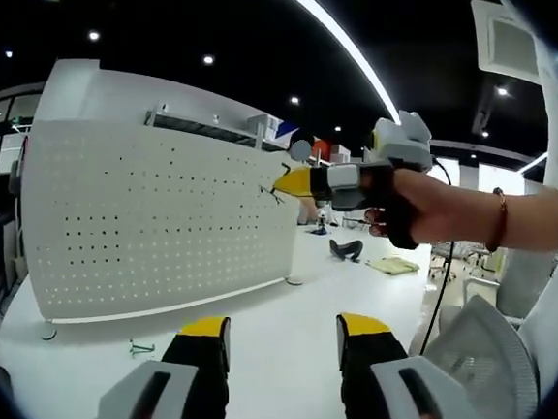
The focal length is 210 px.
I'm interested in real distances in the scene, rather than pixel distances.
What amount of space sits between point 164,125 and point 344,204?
8.636 ft

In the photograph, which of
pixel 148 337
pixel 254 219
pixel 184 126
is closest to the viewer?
pixel 148 337

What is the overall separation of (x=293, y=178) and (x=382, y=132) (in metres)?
0.115

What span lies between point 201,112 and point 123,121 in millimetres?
1205

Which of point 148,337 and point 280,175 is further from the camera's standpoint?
point 280,175

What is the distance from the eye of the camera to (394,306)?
1.508ft

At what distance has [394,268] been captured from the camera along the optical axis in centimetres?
78.3

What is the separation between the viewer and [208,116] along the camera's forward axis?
279.8 cm

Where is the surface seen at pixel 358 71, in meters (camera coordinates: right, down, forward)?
(1.183, -2.088, 2.393)

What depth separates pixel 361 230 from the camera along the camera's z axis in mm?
2015

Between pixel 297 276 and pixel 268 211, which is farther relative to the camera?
pixel 297 276

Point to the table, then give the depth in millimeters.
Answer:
(285, 323), 390 millimeters

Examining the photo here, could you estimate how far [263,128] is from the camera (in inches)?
111.02

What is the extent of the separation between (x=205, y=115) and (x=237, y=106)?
2.205ft

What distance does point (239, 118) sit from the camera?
10.584ft

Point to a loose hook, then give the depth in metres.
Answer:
[141,348], 0.223 metres

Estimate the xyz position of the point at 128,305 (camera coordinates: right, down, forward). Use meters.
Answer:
(-0.303, 0.185, 0.294)

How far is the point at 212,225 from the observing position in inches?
16.98

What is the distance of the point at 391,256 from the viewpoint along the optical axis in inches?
40.68
